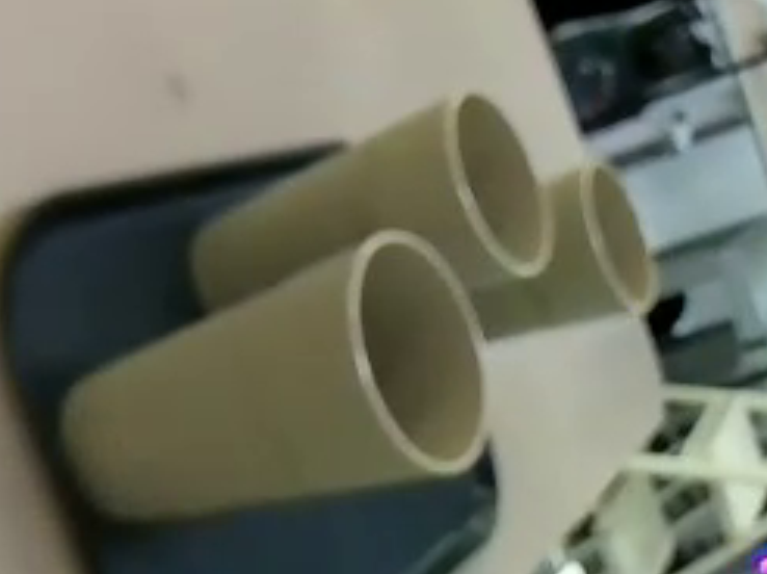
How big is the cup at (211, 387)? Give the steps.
Real span: about 16.9 cm
Edges: (64, 411), (477, 344)
Span in pixels = sqrt((477 - 64)^2 + (411 - 344)^2) = 418 px
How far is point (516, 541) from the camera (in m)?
0.77
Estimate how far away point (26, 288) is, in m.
0.46
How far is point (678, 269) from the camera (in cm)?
282.1
